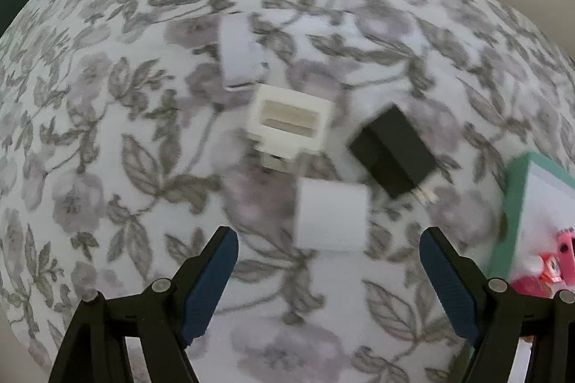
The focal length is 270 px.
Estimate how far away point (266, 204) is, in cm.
17.4
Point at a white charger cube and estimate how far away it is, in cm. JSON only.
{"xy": [331, 210], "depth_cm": 15.3}
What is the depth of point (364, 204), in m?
0.157
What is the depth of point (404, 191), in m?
0.167
